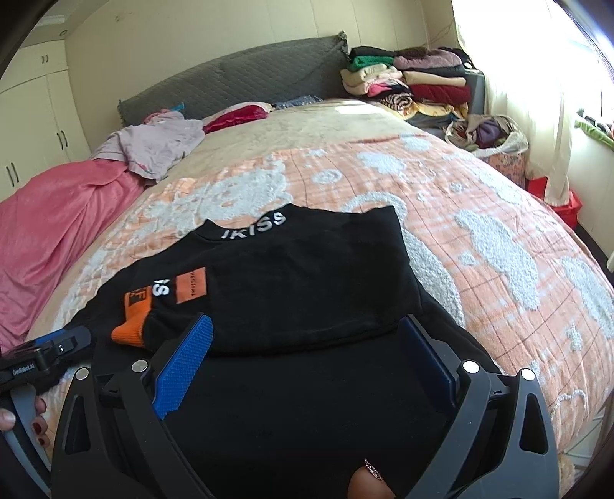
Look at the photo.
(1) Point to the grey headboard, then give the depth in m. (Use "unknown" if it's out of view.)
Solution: [237, 81], 1.52 m
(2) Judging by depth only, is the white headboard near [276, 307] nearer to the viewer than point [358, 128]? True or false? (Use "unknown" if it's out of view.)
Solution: unknown
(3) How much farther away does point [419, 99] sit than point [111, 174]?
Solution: around 0.64 m
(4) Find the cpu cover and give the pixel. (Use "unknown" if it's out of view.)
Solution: unknown
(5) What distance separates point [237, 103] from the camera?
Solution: around 1.62 m
